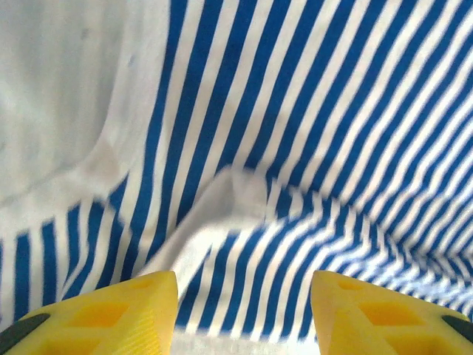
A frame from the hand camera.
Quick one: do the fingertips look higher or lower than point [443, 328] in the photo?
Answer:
Higher.
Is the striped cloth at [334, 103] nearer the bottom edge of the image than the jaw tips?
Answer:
No.
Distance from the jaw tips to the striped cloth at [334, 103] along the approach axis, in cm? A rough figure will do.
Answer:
About 3cm.
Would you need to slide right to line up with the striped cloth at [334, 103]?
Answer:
yes
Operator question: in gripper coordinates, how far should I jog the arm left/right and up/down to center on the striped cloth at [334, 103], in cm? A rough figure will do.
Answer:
3cm to the right, 5cm up.
